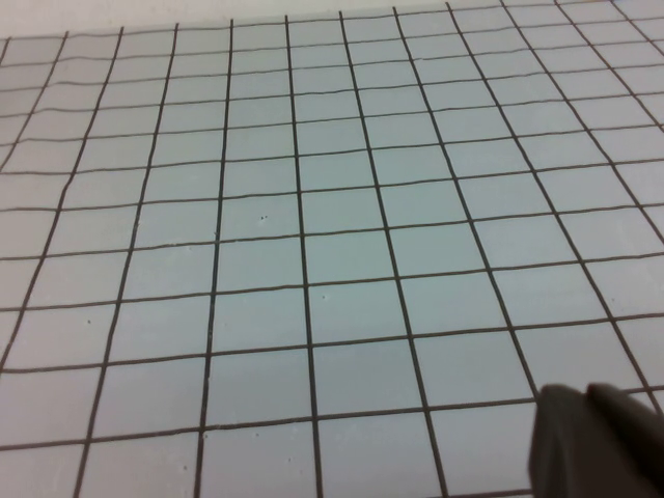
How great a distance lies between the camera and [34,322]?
0.335m

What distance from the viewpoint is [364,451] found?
277mm

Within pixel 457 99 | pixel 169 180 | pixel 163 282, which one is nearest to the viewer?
pixel 163 282

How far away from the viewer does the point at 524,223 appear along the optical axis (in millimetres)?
381

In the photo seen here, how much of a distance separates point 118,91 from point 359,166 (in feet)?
0.699

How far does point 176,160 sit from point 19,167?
0.106m

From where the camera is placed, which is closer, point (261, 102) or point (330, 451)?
point (330, 451)

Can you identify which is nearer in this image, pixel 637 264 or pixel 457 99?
pixel 637 264

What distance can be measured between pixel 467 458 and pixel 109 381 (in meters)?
0.172

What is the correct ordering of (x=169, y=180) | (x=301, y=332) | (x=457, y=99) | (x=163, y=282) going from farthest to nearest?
(x=457, y=99), (x=169, y=180), (x=163, y=282), (x=301, y=332)

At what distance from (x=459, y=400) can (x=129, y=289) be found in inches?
7.34

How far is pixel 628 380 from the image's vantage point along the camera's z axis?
0.301 metres

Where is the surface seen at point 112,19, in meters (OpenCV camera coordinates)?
(-0.199, -0.223, 0.580)

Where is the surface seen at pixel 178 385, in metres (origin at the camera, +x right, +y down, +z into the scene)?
(-0.073, 0.059, 0.304)

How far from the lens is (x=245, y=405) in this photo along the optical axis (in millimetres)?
296

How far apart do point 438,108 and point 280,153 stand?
0.128 metres

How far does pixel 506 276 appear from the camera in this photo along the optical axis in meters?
0.351

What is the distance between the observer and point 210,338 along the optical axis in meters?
0.324

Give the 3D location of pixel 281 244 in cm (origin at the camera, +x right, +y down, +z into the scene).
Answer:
(-2.9, -1.1, 37.3)

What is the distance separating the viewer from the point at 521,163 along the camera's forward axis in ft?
1.393

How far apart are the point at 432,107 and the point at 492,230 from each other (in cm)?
14.2

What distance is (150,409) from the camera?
0.295 m

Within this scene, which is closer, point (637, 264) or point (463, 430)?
point (463, 430)
